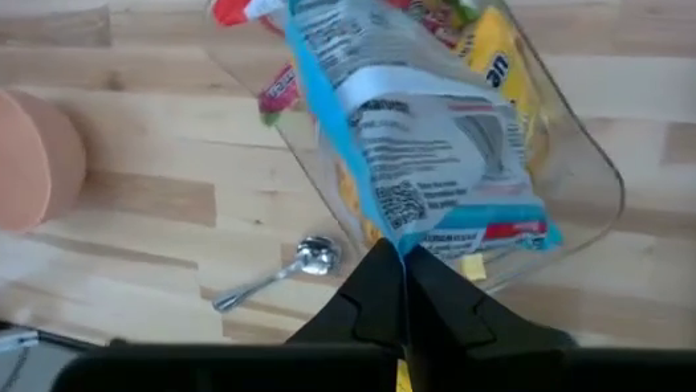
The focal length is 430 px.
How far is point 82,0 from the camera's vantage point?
43.7 centimetres

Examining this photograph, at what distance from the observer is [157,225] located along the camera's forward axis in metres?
0.478

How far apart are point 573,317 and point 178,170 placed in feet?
1.305

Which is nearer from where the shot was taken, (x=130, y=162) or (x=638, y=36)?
(x=638, y=36)

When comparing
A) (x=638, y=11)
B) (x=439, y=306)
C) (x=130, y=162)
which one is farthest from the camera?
(x=130, y=162)

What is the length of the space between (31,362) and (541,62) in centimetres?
73.6

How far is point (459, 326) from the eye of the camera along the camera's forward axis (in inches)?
2.49

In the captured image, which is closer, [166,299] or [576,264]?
[576,264]

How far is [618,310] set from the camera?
1.128 ft

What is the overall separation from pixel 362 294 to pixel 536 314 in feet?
1.129

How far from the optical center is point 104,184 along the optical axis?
1.603 ft

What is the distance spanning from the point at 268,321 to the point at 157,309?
0.147 meters

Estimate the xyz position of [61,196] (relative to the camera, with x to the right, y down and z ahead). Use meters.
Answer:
(-0.284, 0.000, 0.431)

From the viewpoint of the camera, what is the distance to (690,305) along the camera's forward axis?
32.6 centimetres

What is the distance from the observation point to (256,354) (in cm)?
3.5

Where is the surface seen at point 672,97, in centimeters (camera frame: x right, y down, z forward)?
(23.0, -7.0, 29.5)

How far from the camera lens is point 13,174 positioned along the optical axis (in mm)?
491
